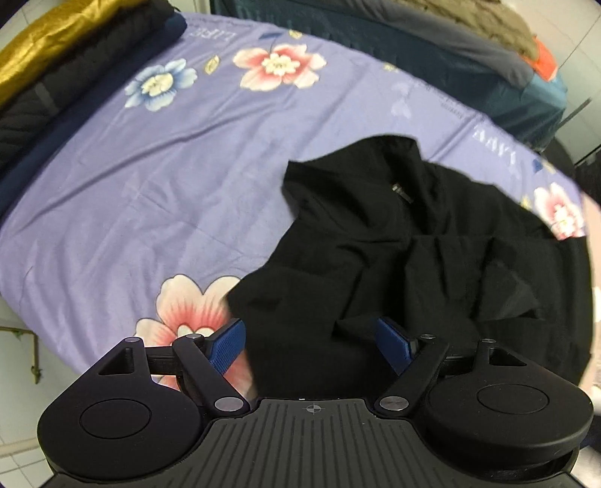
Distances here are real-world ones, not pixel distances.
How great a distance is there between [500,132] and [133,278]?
0.688 m

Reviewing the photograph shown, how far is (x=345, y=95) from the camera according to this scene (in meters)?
0.408

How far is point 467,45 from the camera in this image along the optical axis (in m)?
0.542

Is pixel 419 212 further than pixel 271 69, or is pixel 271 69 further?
pixel 271 69

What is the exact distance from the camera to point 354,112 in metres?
0.398

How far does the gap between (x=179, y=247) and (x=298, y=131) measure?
0.226 m

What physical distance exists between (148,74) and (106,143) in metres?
0.180

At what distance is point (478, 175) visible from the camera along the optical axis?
1.287 ft

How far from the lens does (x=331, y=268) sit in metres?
0.277

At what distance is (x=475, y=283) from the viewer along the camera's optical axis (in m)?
0.286

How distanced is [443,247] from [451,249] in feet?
0.045

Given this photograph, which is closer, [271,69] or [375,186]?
[375,186]

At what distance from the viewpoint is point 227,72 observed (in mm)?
403

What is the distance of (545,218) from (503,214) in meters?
0.203

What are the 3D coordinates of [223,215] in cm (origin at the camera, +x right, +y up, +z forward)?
(-10.2, 4.5, 32.5)

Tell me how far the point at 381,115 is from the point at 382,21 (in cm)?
59.3

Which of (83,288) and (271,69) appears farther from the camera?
(271,69)

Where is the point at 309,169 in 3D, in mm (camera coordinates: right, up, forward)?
(1, 95, 313)

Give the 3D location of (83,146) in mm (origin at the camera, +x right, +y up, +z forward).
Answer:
(-395, 186, 345)

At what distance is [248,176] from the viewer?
34.4 centimetres

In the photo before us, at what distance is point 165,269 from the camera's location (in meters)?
0.300
